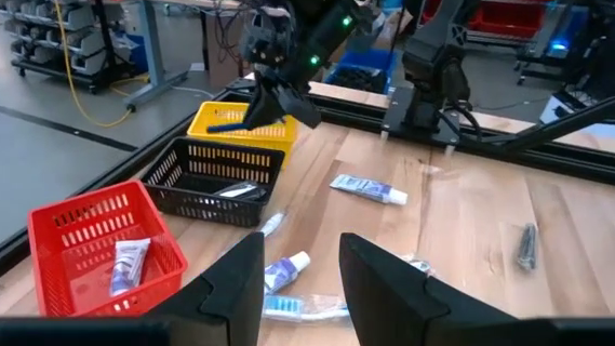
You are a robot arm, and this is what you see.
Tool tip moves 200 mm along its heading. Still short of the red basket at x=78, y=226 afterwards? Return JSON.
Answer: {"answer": true}
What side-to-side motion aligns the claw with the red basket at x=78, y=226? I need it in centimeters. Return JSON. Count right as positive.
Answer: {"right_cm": -21.8}
